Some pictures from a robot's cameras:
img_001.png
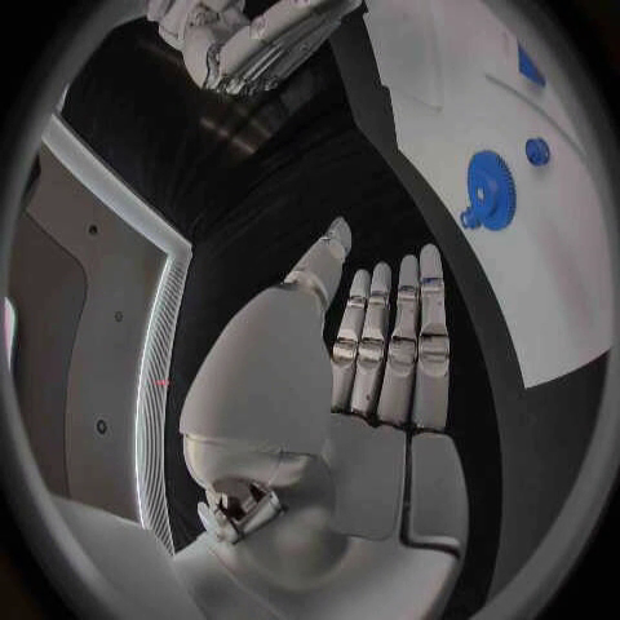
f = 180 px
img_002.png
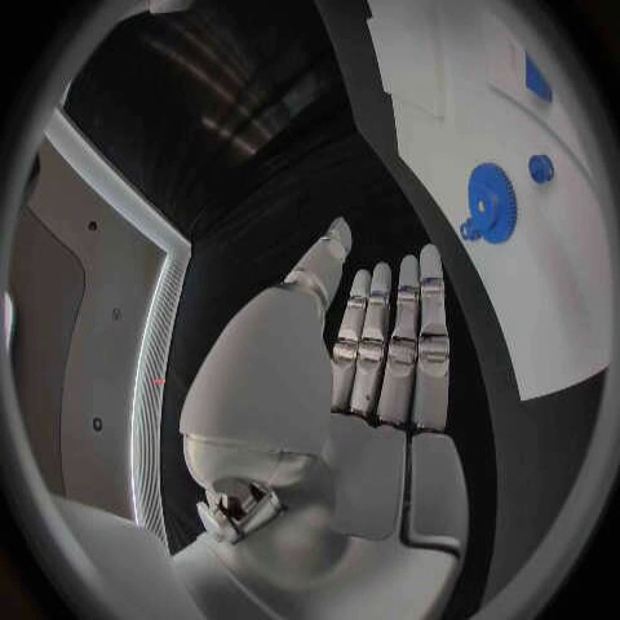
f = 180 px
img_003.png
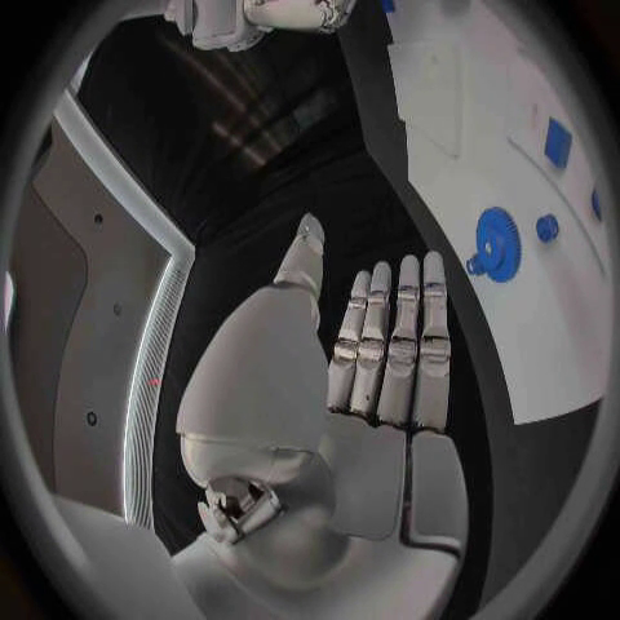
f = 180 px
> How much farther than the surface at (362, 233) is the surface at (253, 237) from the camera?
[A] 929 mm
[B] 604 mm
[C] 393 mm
[C] 393 mm
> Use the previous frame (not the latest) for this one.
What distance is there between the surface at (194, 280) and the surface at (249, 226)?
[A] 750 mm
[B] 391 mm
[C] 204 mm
[A] 750 mm
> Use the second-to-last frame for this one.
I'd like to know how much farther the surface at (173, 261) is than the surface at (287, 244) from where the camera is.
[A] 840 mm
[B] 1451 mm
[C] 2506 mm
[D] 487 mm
[D] 487 mm
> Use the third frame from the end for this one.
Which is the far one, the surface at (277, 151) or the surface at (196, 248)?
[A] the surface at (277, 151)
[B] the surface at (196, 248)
[B] the surface at (196, 248)
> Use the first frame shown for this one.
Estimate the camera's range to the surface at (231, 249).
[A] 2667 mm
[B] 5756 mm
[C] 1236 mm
[C] 1236 mm
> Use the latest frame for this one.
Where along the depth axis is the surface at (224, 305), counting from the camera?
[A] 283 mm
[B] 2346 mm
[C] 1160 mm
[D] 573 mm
[C] 1160 mm
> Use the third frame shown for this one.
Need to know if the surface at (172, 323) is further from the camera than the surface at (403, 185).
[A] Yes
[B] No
[A] Yes
